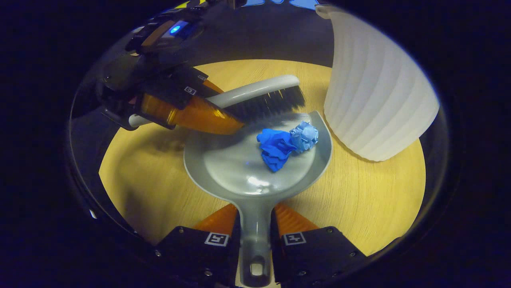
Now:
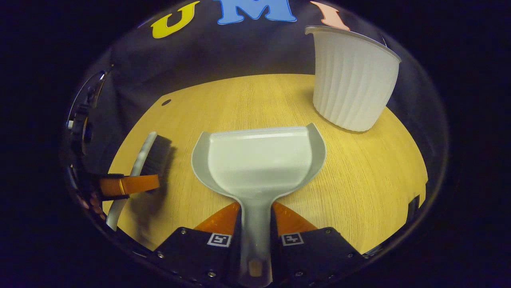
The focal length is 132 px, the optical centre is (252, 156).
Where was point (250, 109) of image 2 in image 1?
hidden
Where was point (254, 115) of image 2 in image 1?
hidden
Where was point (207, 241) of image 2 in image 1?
on the gripper
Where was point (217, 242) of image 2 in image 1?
on the gripper
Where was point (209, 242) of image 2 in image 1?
on the gripper
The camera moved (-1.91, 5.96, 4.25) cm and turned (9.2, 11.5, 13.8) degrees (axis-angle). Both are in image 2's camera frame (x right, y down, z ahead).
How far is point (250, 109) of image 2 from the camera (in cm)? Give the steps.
Match in image 1: hidden, so can't triangulate
Depth by eye ≈ 27.1 cm
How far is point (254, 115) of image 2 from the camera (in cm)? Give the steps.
Match in image 1: hidden, so can't triangulate
Depth by eye ≈ 25.7 cm
